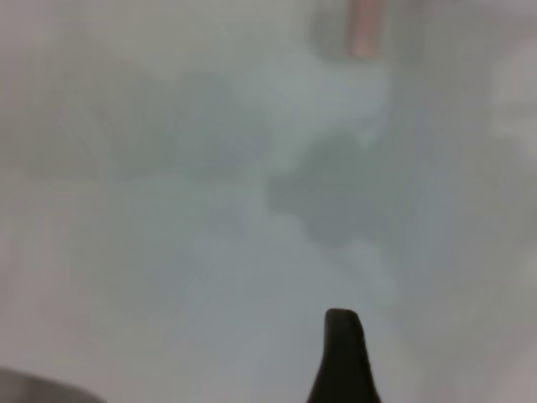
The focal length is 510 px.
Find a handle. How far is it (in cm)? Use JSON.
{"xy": [367, 24], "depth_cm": 25.0}
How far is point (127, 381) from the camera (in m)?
0.321
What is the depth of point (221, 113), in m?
0.280
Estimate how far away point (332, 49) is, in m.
0.269
